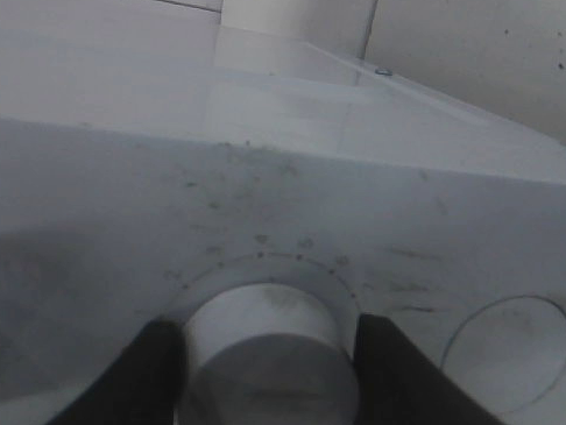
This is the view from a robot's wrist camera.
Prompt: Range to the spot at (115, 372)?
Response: It's 92 mm away.

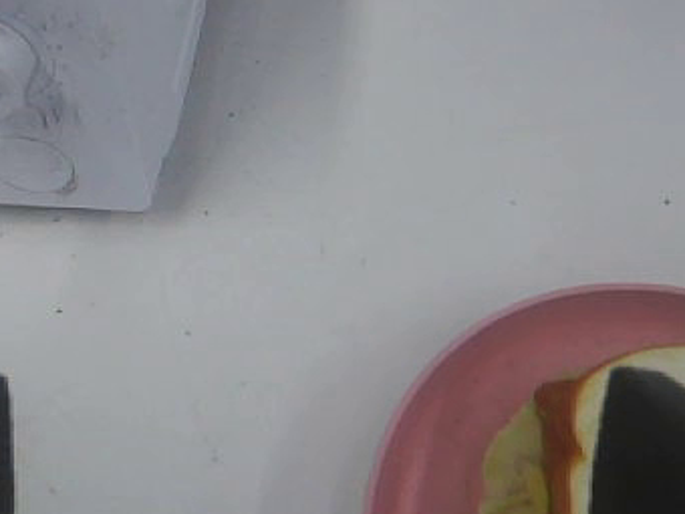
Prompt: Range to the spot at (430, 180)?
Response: It's 452 mm away.

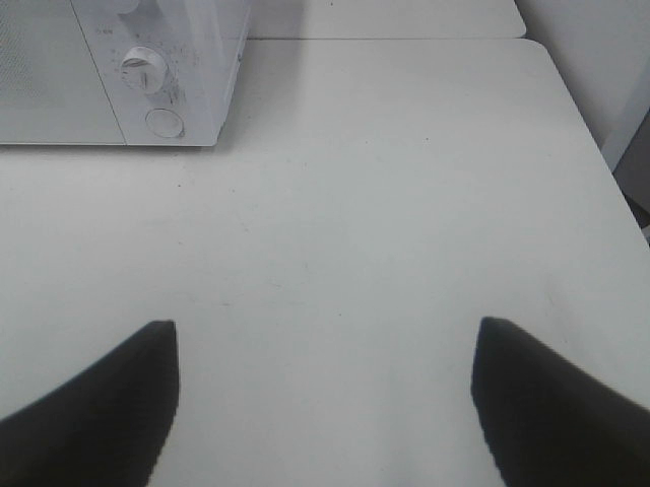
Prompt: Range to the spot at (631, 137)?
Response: It's 568 mm away.

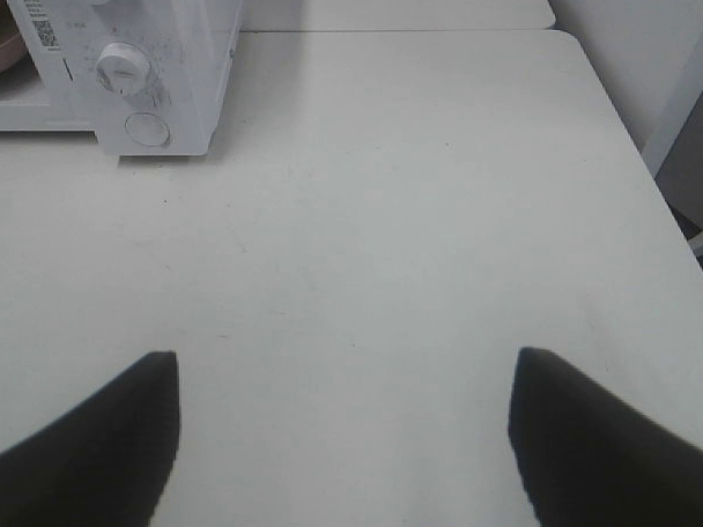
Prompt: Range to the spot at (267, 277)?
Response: It's 441 mm away.

